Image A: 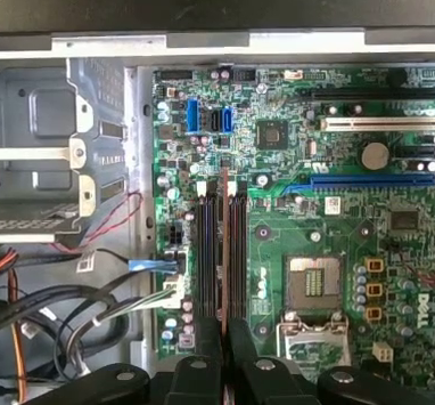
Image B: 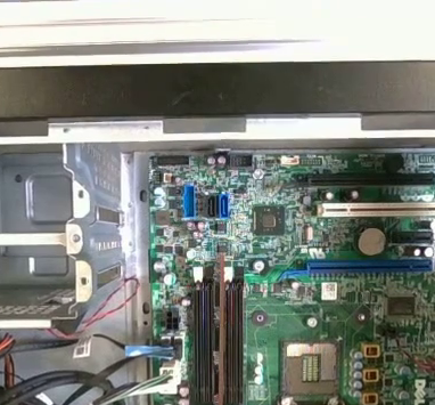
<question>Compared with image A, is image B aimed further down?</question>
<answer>no</answer>
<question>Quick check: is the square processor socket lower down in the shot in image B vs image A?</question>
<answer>yes</answer>
